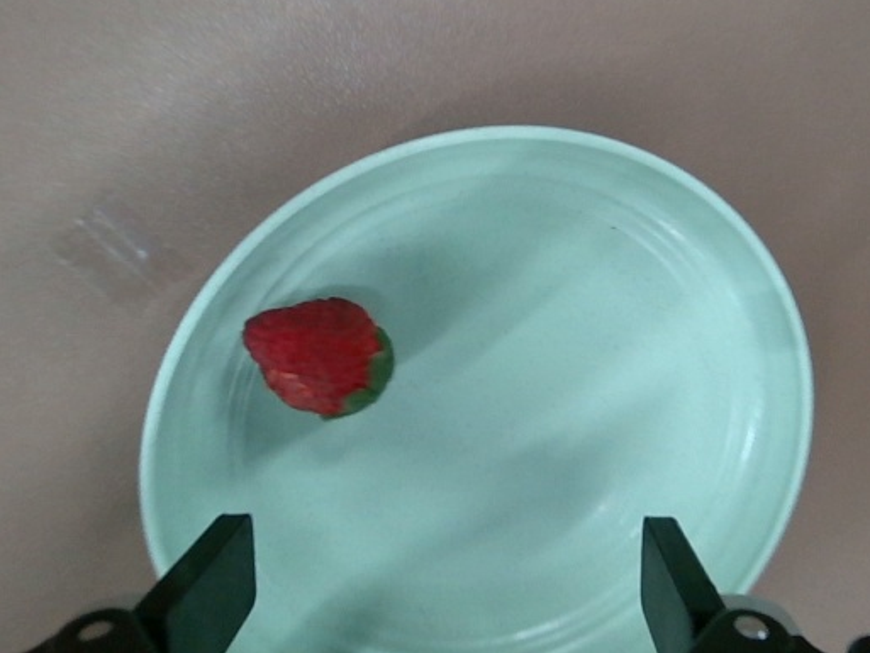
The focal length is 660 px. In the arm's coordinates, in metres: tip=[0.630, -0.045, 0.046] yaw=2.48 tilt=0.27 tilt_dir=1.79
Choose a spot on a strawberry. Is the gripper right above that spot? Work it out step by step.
Strawberry: pixel (323, 355)
Where the gripper would land: (428, 441)
Error right in the picture ≈ -0.028 m
Error up in the picture ≈ 0.041 m
Picture right, in the arm's axes = (cos(yaw), sin(yaw)) = (cos(2.48), sin(2.48)) = (-0.789, 0.614)
Picture up, in the arm's axes = (-sin(yaw), cos(yaw)) = (-0.614, -0.789)
Move = error right · picture right + error up · picture up = -0.028 · (-0.789, 0.614) + 0.041 · (-0.614, -0.789) = (-0.003, -0.050) m
Target = tip + move = (0.630, -0.045) + (-0.003, -0.050) = (0.627, -0.095) m
Distance to move = √((-0.003)² + (-0.050)²) = 0.050 m
Lined up (within 0.02 m)? 0.050 ≥ 0.02, so no
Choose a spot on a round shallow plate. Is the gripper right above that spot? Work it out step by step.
Round shallow plate: pixel (591, 321)
Where the gripper would land: (428, 441)
Error right in the picture ≈ 0.054 m
Error up in the picture ≈ 0.036 m
Picture right, in the arm's axes = (cos(yaw), sin(yaw)) = (cos(2.48), sin(2.48)) = (-0.789, 0.614)
Picture up, in the arm's axes = (-sin(yaw), cos(yaw)) = (-0.614, -0.789)
Move = error right · picture right + error up · picture up = 0.054 · (-0.789, 0.614) + 0.036 · (-0.614, -0.789) = (-0.065, 0.005) m
Target = tip + move = (0.630, -0.045) + (-0.065, 0.005) = (0.565, -0.040) m
Distance to move = √((-0.065)² + 0.005²) = 0.065 m
Lined up (within 0.02 m)? 0.065 ≥ 0.02, so no
